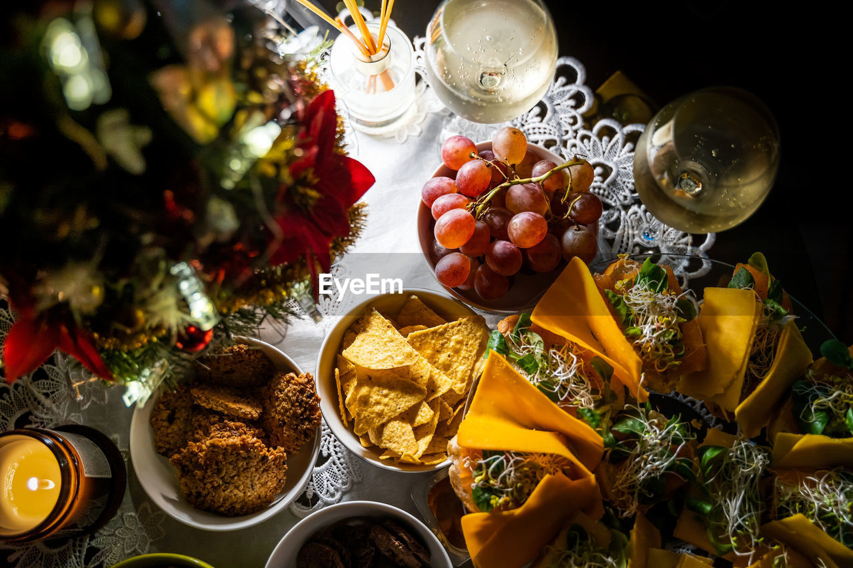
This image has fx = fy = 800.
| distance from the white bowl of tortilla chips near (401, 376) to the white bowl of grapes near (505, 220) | 12.5 centimeters |
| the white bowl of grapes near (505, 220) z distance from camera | 52.6 centimeters |
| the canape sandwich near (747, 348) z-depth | 45.4 centimeters |
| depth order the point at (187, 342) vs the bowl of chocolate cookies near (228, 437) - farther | the bowl of chocolate cookies near (228, 437) |
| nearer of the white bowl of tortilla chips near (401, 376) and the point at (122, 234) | the point at (122, 234) |
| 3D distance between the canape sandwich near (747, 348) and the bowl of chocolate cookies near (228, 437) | 31.9 centimeters |
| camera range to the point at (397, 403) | 52.7 centimeters |
